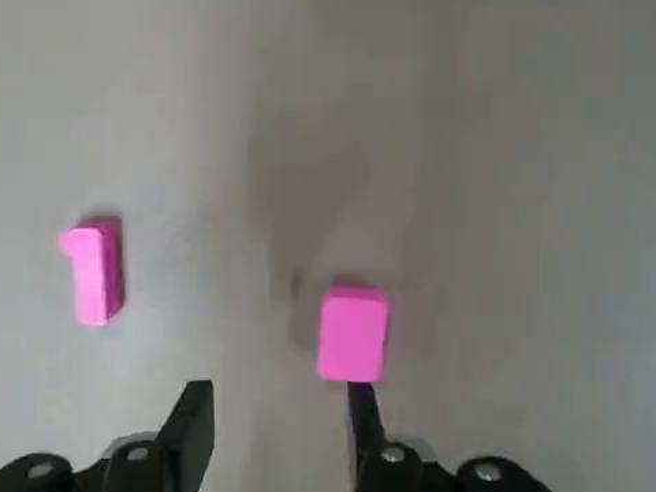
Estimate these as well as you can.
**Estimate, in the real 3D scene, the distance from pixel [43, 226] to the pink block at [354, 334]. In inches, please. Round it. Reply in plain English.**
Straight-line distance, pixel [43, 226] to the pink block at [354, 334]: 5 in.

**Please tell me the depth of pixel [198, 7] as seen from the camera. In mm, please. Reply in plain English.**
The depth of pixel [198, 7] is 174 mm.

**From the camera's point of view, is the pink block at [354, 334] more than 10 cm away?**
yes

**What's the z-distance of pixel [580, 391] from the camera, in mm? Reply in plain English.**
Pixel [580, 391] is at a depth of 208 mm.

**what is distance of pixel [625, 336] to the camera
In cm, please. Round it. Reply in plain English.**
In camera coordinates, pixel [625, 336] has a depth of 20 cm.

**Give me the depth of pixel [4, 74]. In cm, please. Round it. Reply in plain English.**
Looking through the camera, pixel [4, 74] is about 18 cm away.

